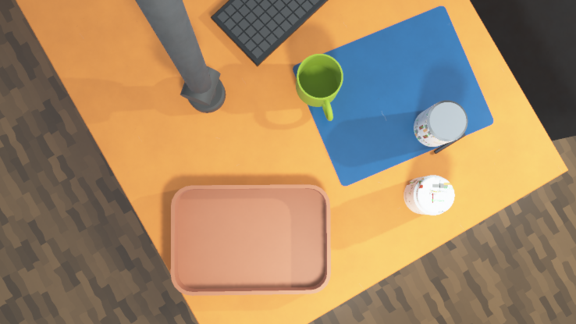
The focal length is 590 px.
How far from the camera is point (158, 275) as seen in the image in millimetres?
1784

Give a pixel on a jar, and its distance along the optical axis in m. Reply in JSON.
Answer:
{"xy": [428, 195], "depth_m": 1.035}

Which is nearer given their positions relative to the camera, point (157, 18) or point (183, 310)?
point (157, 18)

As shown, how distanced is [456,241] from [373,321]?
35.6 centimetres

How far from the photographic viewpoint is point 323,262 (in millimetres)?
1128

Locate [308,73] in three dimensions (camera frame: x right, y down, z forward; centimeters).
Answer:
(4.0, -17.1, 115.1)

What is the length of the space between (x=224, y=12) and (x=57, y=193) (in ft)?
3.113

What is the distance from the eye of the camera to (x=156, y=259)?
1.788 meters

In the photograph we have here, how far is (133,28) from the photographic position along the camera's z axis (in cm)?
115.5

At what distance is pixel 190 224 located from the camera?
112.9 centimetres

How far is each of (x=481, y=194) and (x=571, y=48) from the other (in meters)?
0.494

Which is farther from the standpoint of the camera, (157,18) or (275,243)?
(275,243)

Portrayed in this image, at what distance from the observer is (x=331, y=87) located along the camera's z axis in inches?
45.26

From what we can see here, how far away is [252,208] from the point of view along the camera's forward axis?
113.3 centimetres

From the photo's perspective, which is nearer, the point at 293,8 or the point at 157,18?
the point at 157,18

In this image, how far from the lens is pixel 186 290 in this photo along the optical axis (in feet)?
3.550

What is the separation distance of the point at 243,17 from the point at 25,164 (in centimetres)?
100.4

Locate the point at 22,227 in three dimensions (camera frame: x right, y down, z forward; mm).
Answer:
(-798, 197, 1787)

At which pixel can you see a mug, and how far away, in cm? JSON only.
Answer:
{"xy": [319, 81], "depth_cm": 115.0}

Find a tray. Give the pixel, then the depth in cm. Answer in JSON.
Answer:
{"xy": [250, 240], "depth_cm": 112.9}

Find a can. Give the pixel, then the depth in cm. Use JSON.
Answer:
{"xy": [440, 123], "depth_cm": 104.1}
